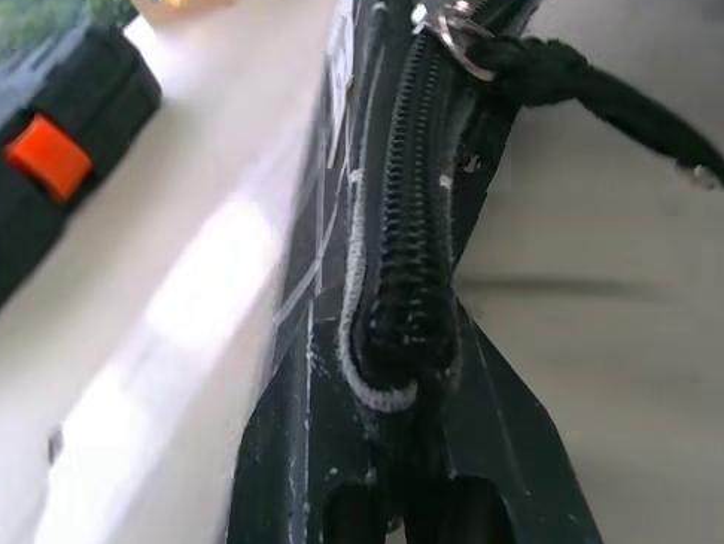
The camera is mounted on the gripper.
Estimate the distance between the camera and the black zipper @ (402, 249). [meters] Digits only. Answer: 0.064
